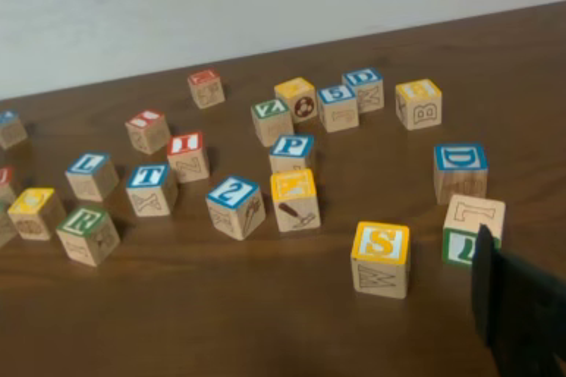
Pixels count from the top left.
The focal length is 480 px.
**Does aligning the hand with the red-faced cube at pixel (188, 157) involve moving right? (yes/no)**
No

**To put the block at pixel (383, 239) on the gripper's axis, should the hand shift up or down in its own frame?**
down

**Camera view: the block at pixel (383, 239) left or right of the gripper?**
right

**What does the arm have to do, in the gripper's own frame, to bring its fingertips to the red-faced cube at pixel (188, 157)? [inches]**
left: 1.4, down: 4.7, forward: 11.2

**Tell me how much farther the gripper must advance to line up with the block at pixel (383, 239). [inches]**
6.1

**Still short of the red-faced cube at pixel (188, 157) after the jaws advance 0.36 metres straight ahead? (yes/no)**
No

